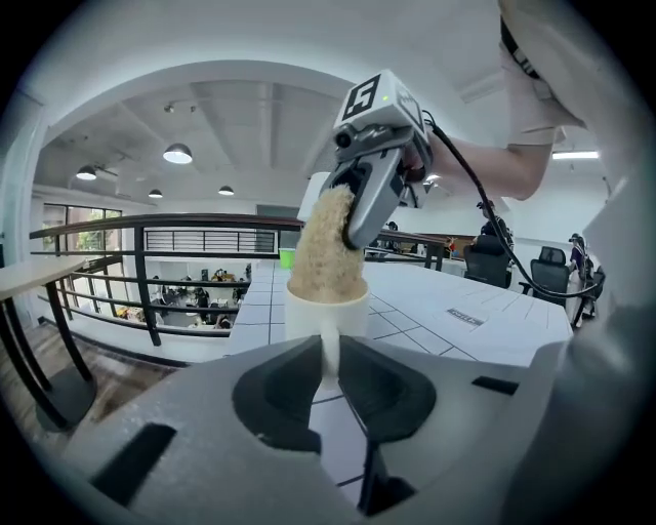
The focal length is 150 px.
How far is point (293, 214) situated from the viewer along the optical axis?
6.376 metres

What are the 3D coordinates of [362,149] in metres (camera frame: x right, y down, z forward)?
(0.038, -0.122, 0.146)

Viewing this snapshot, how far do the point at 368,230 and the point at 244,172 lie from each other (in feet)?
22.258

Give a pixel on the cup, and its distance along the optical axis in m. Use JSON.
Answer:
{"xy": [326, 311], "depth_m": 0.121}

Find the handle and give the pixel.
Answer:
[330,354]

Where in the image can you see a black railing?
(144, 221)

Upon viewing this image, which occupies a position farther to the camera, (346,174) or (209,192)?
(209,192)

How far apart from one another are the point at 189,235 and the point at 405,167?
760.8 cm

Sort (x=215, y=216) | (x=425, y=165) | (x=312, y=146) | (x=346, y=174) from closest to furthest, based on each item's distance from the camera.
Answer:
(x=425, y=165)
(x=346, y=174)
(x=215, y=216)
(x=312, y=146)

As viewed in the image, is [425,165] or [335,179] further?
[335,179]

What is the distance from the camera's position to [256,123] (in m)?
2.926

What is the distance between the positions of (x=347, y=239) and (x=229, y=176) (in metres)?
6.922

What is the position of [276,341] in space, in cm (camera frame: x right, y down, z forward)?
(-6.9, 10.8, 18.7)

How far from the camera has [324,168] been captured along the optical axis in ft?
17.559

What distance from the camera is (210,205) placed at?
16.694 ft

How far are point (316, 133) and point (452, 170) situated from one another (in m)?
4.763

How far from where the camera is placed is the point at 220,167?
4.698m

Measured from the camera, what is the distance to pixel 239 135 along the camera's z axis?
3.281 meters

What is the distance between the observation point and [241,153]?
4.119 meters

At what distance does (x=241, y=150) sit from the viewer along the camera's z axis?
3951 millimetres
